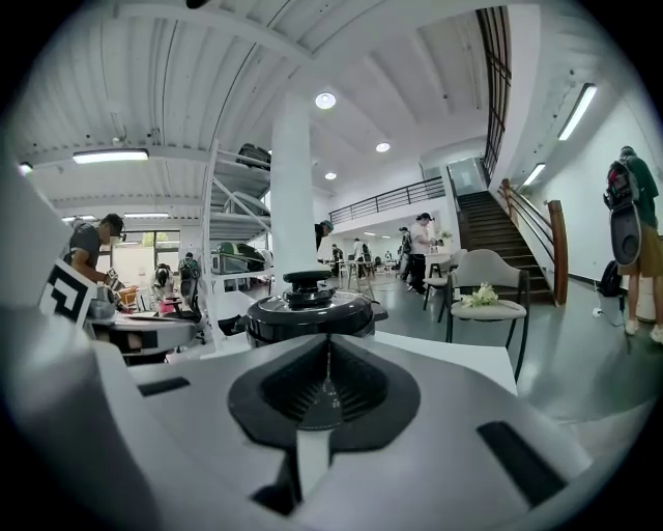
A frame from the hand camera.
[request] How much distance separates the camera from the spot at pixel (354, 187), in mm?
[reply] That's 7112mm.
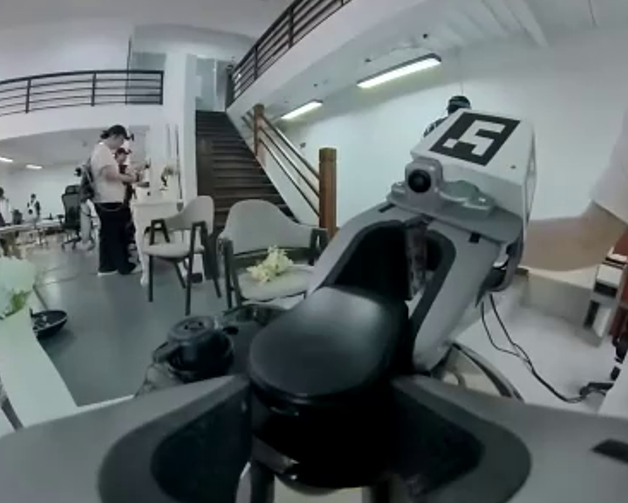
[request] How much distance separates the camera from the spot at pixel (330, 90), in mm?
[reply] That's 4007mm.
